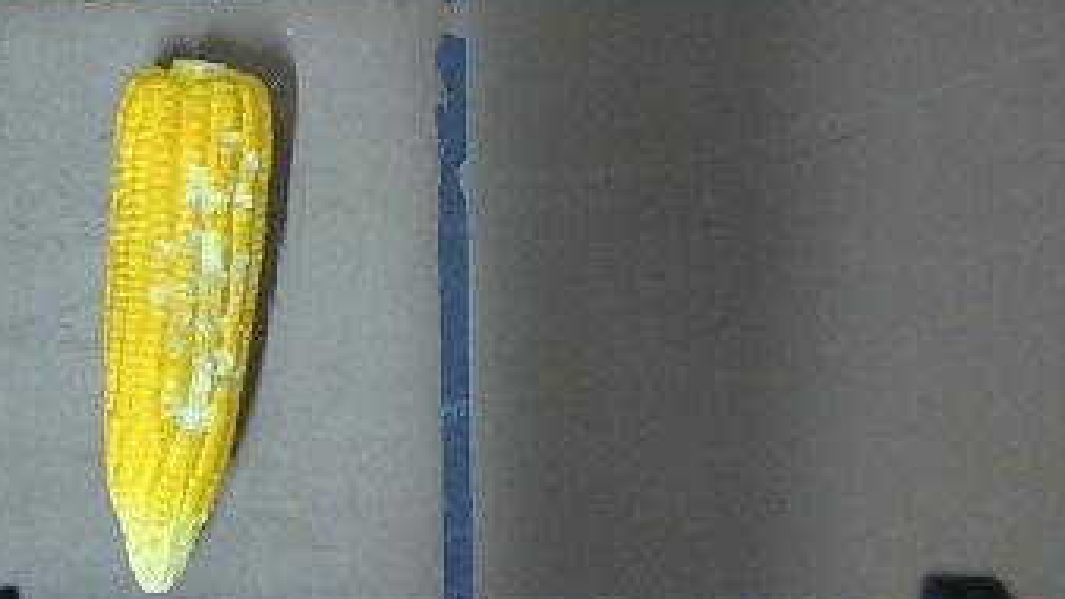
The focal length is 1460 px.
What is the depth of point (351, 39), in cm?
49.2
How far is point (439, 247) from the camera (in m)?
0.503
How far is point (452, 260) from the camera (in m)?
0.504
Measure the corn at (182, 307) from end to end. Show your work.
Actual size: about 18.4 cm
Edge pixels: (165, 592), (197, 60)
Apparent size = sqrt((197 - 165)^2 + (592 - 60)^2) = 533 px
